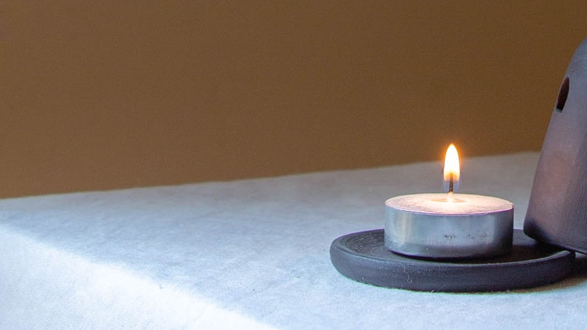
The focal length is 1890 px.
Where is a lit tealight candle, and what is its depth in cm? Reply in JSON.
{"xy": [448, 221], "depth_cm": 55.5}
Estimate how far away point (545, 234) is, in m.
0.582
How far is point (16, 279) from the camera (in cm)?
61.8
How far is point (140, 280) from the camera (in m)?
0.570
